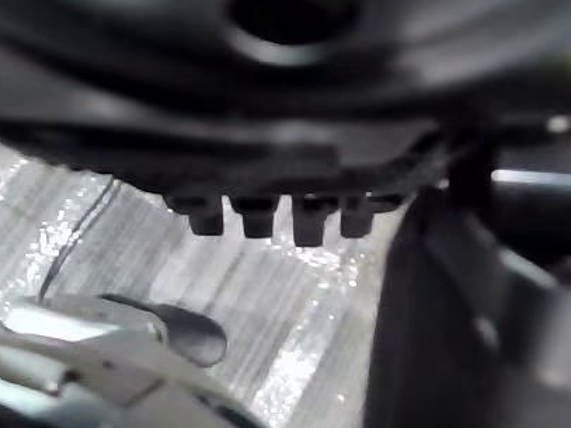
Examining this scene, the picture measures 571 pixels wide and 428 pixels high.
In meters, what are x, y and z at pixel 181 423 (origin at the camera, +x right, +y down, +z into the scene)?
(-0.024, 0.049, 0.096)

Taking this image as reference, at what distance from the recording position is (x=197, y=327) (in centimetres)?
57.0

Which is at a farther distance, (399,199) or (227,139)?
(399,199)

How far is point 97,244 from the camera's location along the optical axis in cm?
58.9

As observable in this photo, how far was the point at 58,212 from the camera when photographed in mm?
590

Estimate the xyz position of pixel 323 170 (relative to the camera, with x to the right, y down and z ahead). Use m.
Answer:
(0.006, -0.006, 0.062)

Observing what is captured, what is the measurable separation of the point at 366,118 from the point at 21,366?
8.8 centimetres

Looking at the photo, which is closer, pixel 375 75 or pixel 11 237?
pixel 375 75

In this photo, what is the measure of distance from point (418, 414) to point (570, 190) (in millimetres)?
35

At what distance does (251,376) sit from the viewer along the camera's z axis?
0.60 metres

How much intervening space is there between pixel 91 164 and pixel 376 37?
0.04 m

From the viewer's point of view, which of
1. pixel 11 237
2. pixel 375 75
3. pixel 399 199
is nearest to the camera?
pixel 375 75

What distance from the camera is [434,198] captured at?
60 millimetres

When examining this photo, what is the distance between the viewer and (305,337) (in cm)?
61.3

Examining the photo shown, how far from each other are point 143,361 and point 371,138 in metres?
0.13

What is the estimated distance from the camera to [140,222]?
0.59m

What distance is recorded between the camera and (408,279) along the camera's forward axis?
2.41 inches

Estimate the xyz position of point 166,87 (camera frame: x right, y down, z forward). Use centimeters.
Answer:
(-1.5, -1.5, 5.2)

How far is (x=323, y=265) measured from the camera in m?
0.62

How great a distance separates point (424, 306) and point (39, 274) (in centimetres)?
64.0

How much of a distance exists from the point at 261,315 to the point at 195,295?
3.94 inches

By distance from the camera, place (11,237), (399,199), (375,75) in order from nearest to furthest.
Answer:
(375,75)
(399,199)
(11,237)

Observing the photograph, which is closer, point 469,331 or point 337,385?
point 469,331
